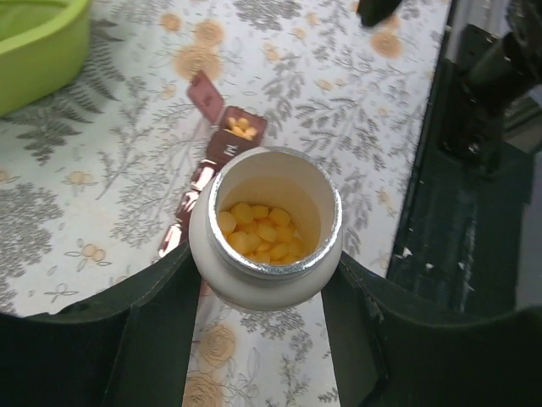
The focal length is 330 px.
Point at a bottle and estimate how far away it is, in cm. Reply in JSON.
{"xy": [275, 177], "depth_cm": 10.6}
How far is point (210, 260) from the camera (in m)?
0.097
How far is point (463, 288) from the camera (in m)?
0.301
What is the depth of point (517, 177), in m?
0.359
